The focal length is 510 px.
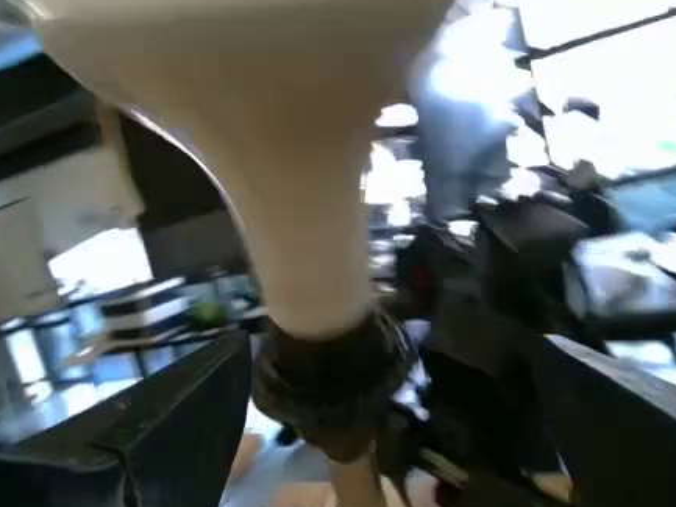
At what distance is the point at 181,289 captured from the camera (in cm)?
224.4

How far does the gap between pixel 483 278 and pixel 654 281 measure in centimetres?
68.4

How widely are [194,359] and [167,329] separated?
2.225 metres

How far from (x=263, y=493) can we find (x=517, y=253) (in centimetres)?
76.0

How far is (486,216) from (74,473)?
0.253 metres

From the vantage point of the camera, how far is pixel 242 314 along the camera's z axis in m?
2.153

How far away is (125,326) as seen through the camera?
2.229 metres

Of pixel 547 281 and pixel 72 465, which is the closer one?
pixel 72 465

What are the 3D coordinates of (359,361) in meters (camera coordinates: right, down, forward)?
(0.006, 0.030, 0.142)

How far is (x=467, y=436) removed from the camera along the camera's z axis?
0.759 ft

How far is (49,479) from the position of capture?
0.047 metres

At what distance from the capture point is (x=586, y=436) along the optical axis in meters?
0.090

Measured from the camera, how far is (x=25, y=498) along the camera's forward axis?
45 millimetres

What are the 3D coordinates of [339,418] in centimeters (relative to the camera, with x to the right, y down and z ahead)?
(0.1, 4.8, 14.6)

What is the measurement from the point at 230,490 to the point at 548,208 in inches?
32.09

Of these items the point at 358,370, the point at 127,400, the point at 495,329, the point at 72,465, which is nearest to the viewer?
the point at 72,465

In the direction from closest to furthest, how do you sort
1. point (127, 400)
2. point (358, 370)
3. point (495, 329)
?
point (127, 400) < point (358, 370) < point (495, 329)

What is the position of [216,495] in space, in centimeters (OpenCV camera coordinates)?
(-2.1, 4.1, 8.6)

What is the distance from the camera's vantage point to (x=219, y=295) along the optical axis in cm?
219.3

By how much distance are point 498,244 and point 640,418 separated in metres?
0.188

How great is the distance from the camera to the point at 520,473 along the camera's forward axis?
0.741 feet
